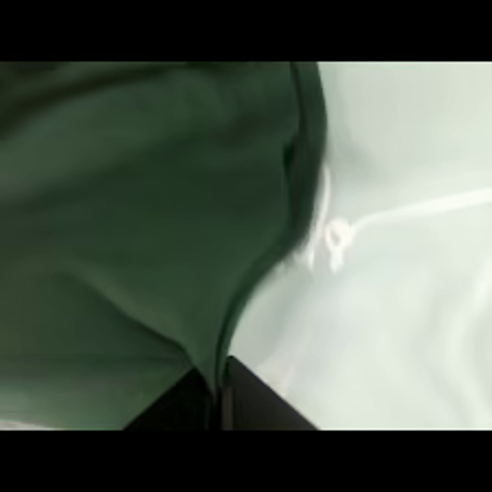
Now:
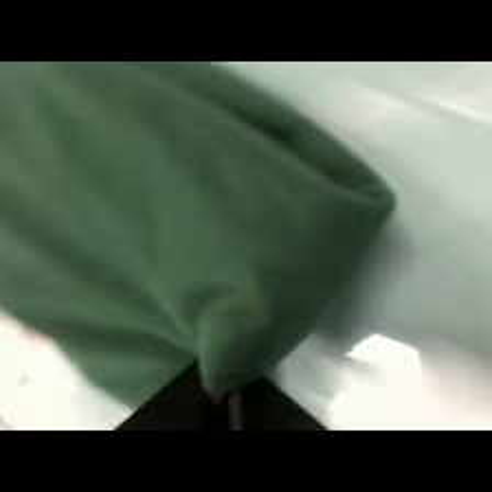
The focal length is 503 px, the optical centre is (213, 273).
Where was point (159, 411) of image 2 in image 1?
on the gripper
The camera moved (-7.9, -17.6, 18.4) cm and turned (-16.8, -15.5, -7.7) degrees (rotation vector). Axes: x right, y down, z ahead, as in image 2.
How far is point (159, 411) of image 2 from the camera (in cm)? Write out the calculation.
Match in image 1: it moves with the camera, so can't triangulate
Depth by eye ≈ 13.9 cm
